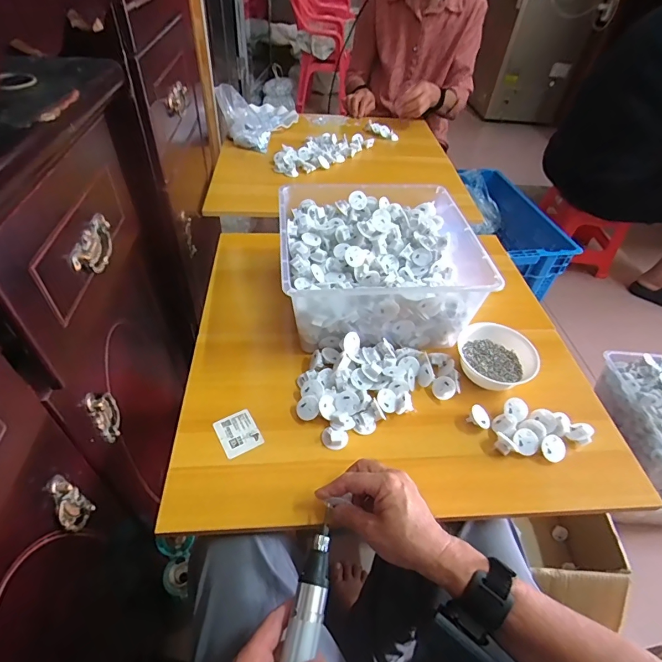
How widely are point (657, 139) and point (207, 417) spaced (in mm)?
1385

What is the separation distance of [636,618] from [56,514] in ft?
3.789

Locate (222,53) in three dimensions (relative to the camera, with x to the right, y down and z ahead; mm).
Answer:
(-543, -1390, 2059)

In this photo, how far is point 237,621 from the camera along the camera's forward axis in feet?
1.377

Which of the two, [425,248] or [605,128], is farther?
[605,128]

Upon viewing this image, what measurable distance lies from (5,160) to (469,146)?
8.515ft

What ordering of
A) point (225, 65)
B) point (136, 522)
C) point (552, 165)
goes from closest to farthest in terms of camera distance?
1. point (136, 522)
2. point (552, 165)
3. point (225, 65)

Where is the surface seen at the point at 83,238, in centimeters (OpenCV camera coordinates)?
(-26.3, -9.9, 43.8)

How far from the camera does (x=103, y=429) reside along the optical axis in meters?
0.509

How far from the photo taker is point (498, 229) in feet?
4.843

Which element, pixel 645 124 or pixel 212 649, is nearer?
pixel 212 649

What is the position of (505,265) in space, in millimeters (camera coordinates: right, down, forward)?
(337, -126, 796)

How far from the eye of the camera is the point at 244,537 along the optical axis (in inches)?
18.45

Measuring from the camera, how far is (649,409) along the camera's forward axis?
837 mm

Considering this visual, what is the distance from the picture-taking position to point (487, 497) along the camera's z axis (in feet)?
1.652

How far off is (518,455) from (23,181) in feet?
1.957

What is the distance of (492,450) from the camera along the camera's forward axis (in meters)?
0.538

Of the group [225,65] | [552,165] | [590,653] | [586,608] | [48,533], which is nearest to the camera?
[590,653]

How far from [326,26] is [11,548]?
2.431 metres

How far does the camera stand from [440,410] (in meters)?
0.580

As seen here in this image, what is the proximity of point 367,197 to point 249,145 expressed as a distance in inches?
17.21

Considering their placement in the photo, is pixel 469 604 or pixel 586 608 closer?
pixel 469 604

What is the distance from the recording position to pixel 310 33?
2.081 meters
